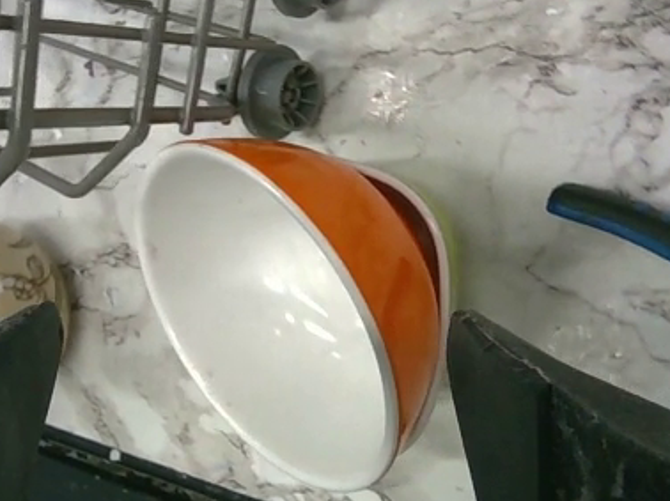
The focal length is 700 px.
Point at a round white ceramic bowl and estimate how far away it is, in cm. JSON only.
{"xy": [264, 312], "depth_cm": 26.3}
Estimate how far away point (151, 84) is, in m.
0.202
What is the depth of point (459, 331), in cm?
13.9
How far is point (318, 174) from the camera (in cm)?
19.0
